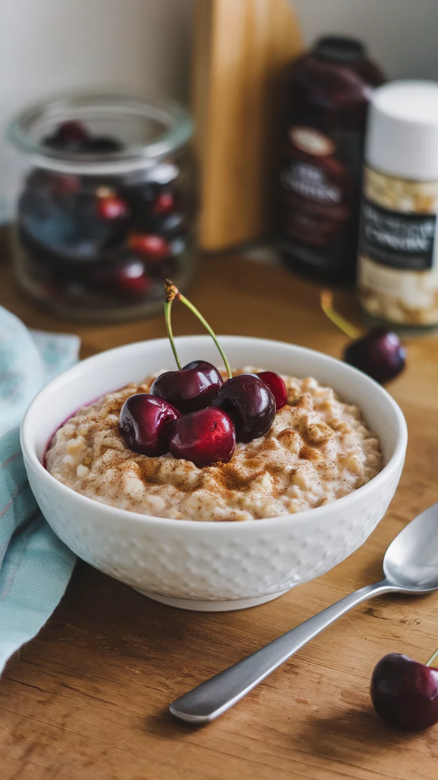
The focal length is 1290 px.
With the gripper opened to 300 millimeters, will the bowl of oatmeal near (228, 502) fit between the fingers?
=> Yes.
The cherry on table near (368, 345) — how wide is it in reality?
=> From the image, the width of the cherry on table near (368, 345) is estimated at 24 millimeters.
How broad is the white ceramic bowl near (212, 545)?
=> In reality, the white ceramic bowl near (212, 545) is 125 millimeters wide.
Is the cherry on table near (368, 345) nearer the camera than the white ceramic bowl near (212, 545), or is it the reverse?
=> In this photo, of the cherry on table near (368, 345) and the white ceramic bowl near (212, 545), the one closer to the camera is the white ceramic bowl.
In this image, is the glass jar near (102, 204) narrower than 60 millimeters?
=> No.
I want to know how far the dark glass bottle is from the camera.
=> The dark glass bottle is at a depth of 679 millimeters.
